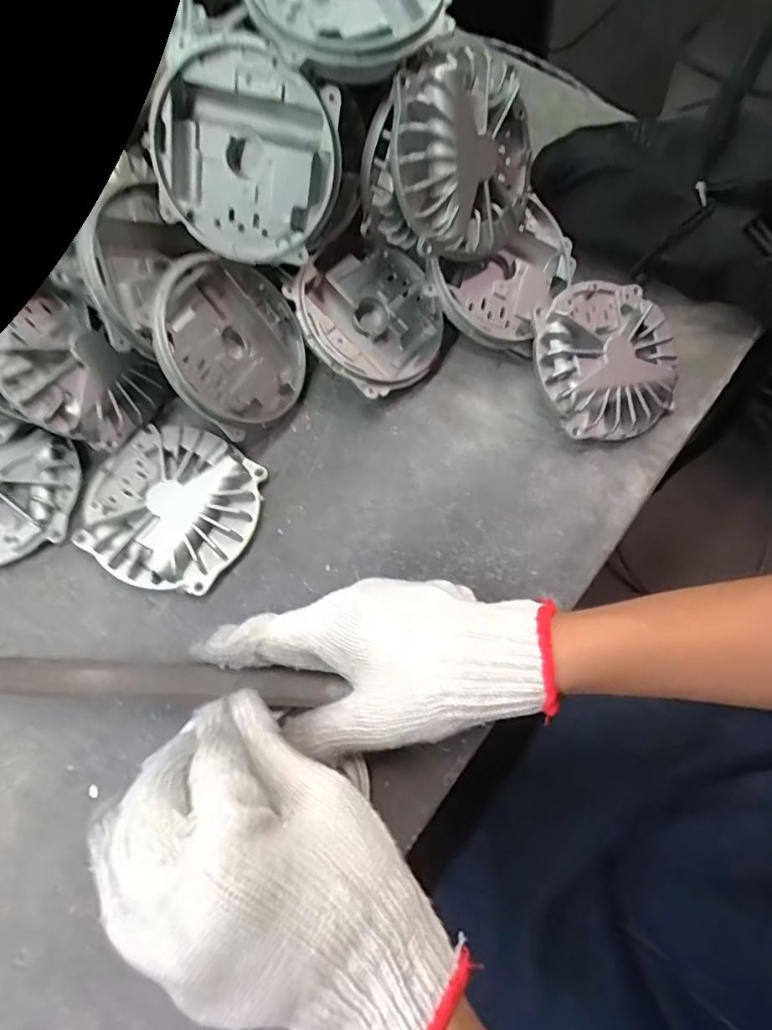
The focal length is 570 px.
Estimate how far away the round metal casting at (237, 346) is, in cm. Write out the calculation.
Opposite edges: (229, 261), (230, 439)
Real size: about 11.7 cm
Apparent size = sqrt((230 - 229)^2 + (439 - 261)^2) = 178 px
Distance = focal length * real size / apparent size = 570 * 11.7 / 178 = 37.5 cm
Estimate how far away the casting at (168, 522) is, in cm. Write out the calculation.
Opposite edges: (223, 439), (123, 583)
Real size: about 11.3 cm
Apparent size = sqrt((223 - 123)^2 + (583 - 439)^2) = 175 px
Distance = focal length * real size / apparent size = 570 * 11.3 / 175 = 36.8 cm
